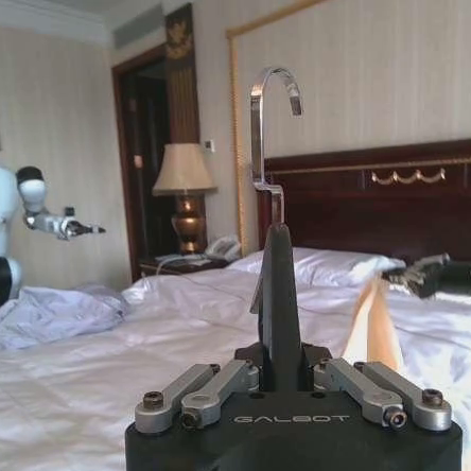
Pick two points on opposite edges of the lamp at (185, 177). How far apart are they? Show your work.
Real size ≈ 59.2 cm
Edge pixels: (176, 232), (191, 143)
Size in pixels = √((191 - 176)² + (232 - 143)²) = 90 px
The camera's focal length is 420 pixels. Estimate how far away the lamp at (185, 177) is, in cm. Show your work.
Distance from the camera = focal length × real size / size in pixels = 420 × 59.2 / 90 = 276.3 cm
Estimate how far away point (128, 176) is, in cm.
379.5
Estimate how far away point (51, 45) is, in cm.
331.4
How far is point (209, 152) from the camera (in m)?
2.937
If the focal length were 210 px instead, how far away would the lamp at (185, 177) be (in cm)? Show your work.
Distance from the camera = focal length × real size / size in pixels = 210 × 59.2 / 90 = 138.1 cm
